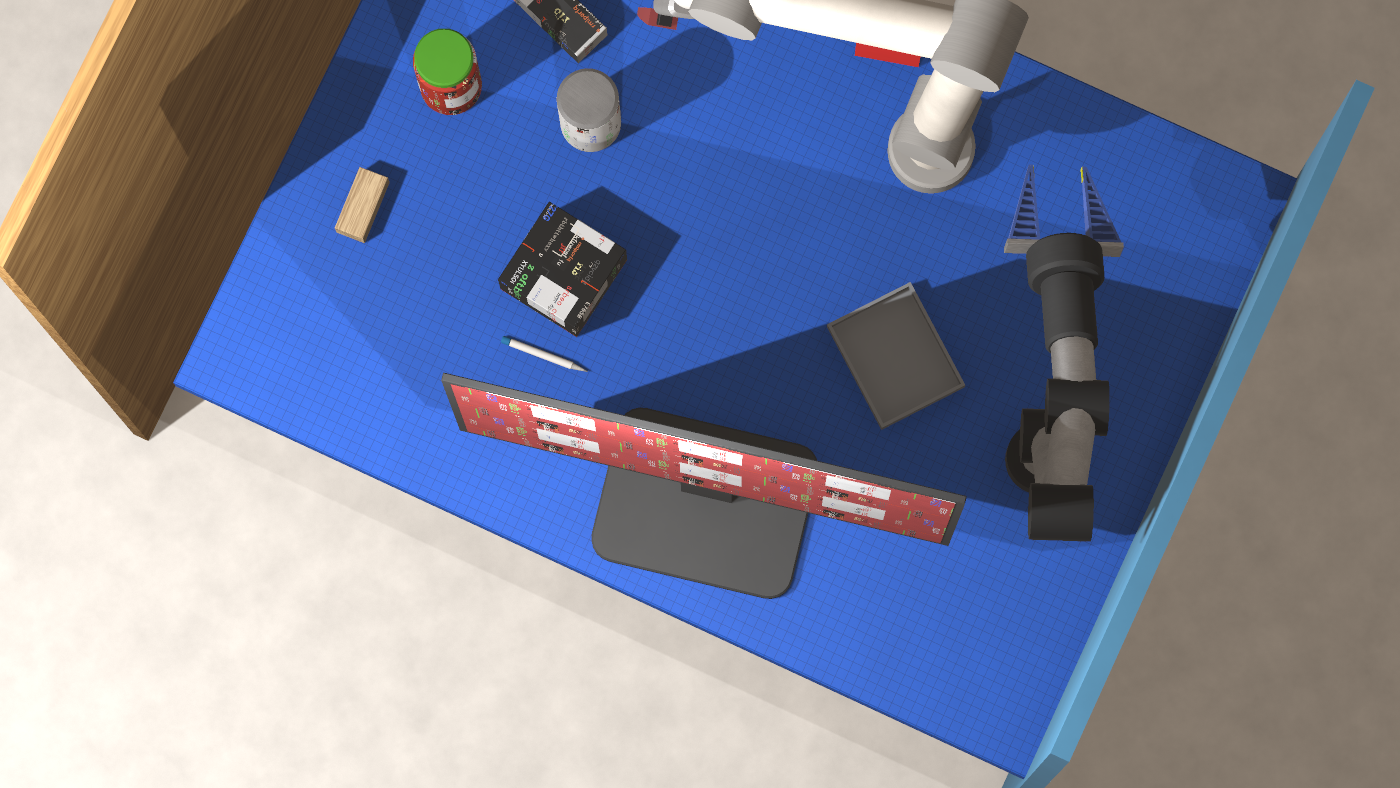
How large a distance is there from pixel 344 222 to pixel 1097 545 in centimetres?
87.9

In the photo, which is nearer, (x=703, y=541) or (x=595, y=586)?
(x=703, y=541)

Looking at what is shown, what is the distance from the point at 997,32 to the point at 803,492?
1.735ft

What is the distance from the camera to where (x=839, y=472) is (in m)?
4.361

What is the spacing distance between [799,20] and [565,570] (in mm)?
1300

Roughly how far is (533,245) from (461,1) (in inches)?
11.84

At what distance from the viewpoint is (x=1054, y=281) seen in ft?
15.152

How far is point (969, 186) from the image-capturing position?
4.883 m

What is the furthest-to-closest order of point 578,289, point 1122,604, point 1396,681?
point 1396,681 > point 578,289 > point 1122,604

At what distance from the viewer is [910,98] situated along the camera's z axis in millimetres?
4747

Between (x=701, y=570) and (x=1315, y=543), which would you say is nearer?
(x=701, y=570)

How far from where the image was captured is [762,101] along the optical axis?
16.074 ft

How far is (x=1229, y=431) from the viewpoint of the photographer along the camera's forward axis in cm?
555.5

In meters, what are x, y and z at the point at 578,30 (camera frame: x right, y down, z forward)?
(-0.131, -0.393, 4.877)

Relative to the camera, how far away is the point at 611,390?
4849 mm

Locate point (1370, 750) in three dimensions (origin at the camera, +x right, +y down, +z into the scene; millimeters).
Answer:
(816, 434, 5491)

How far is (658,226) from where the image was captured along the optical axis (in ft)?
16.003
